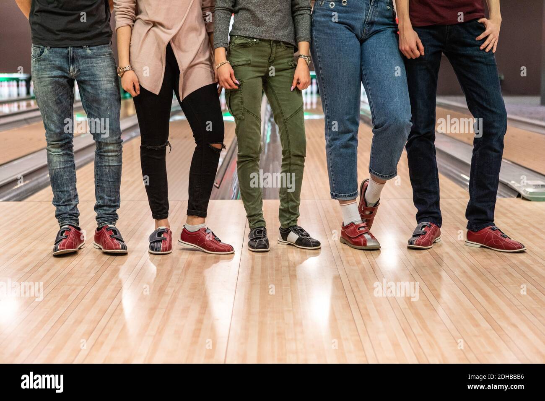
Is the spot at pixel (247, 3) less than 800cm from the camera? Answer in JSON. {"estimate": true}
